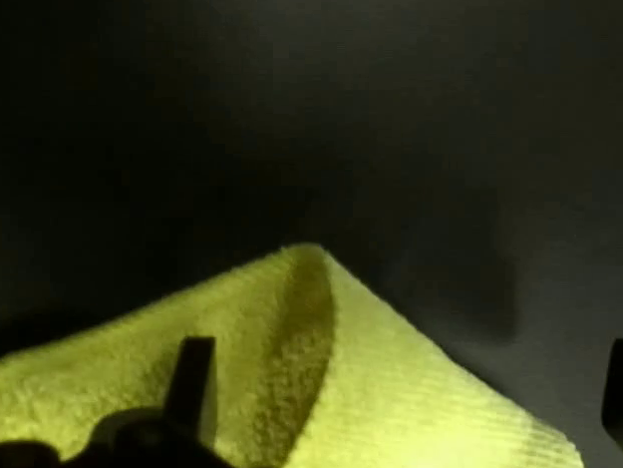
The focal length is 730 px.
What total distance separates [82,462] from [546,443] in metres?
0.113

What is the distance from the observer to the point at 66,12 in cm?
15.1

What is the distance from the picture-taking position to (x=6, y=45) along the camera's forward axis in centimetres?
14.9

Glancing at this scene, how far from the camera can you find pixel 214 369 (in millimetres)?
149

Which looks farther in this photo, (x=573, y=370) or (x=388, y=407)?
(x=573, y=370)

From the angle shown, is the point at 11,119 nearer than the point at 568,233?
Yes

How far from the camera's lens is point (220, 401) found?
156 millimetres

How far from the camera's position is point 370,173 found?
0.563 ft

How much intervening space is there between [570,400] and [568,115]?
0.073m

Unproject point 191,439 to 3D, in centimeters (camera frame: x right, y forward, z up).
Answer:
(-1.9, 11.2, -3.2)

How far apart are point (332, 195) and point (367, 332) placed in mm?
34

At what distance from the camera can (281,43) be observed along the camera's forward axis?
0.162m

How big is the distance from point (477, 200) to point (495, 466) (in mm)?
63

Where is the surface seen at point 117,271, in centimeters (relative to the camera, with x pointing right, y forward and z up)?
(-4.3, 16.1, -0.8)

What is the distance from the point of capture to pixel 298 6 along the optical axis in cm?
16.2

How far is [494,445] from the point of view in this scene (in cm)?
16.9

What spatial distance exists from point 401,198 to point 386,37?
0.120 feet

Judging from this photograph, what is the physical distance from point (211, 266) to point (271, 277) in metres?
0.015

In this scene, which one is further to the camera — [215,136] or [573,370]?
[573,370]

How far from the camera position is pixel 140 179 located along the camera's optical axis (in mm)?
159

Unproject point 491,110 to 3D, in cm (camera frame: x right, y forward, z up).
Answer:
(4.3, 17.7, 2.9)
